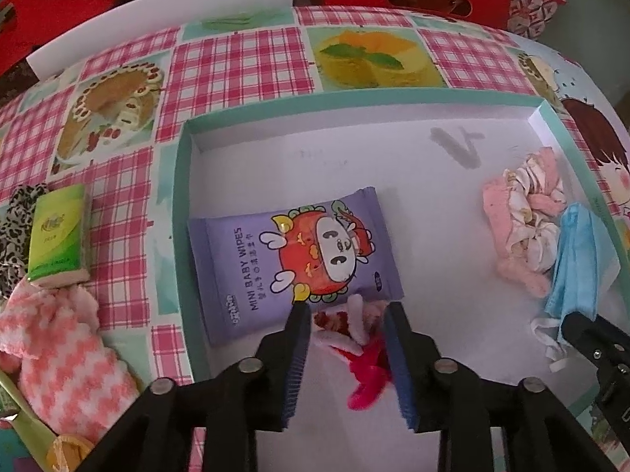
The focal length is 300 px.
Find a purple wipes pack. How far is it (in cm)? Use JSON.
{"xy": [318, 253], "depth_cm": 14.1}
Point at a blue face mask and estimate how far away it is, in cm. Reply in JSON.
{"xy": [587, 266], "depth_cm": 13.9}
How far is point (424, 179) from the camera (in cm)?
18.7
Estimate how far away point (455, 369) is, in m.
0.074
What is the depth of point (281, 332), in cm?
9.5
